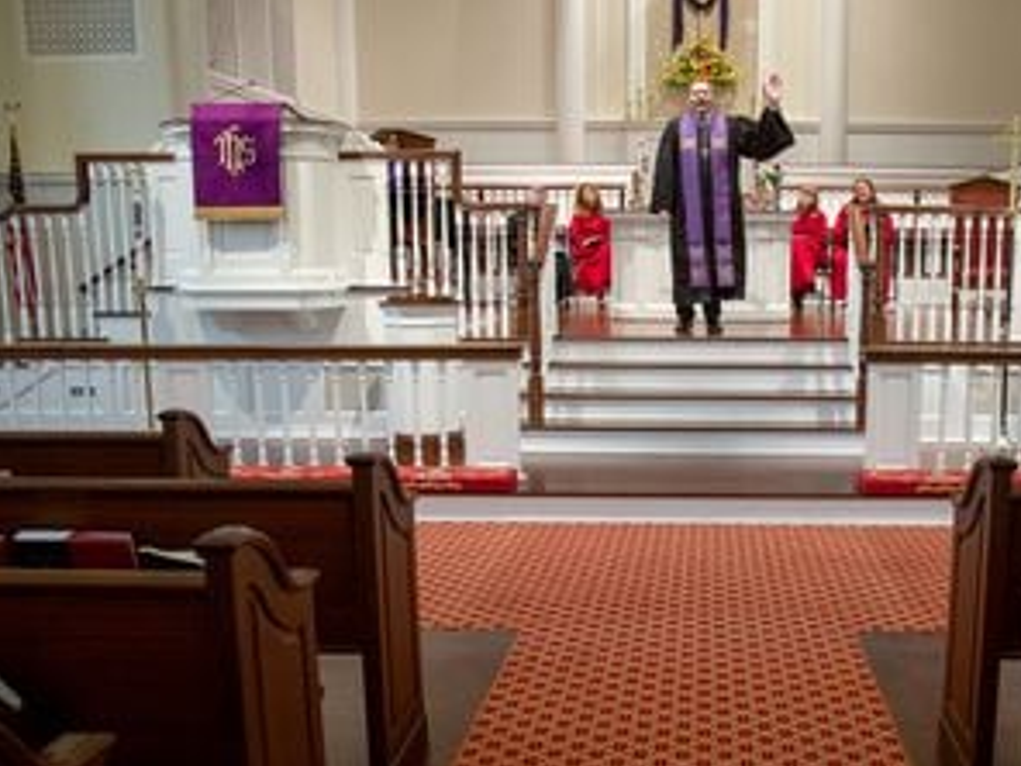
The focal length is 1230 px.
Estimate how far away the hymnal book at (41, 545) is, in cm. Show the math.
Opposite edges: (8, 548), (70, 548)
Physical size ≈ 15.7 cm
Size in the image = 70 - 8 = 62 px
Depth = focal length · physical size / size in the image = 1230 · 15.7 / 62 = 311.5 cm
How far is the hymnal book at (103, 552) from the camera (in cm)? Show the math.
Opposite edges: (69, 550), (136, 550)
Physical size ≈ 17.1 cm
Size in the image = 136 - 69 = 67 px
Depth = focal length · physical size / size in the image = 1230 · 17.1 / 67 = 313.9 cm
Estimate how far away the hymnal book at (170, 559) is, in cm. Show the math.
Opposite edges: (138, 555), (204, 561)
Physical size ≈ 17.2 cm
Size in the image = √((204 - 138)² + (561 - 555)²) = 66 px
Depth = focal length · physical size / size in the image = 1230 · 17.2 / 66 = 320.5 cm
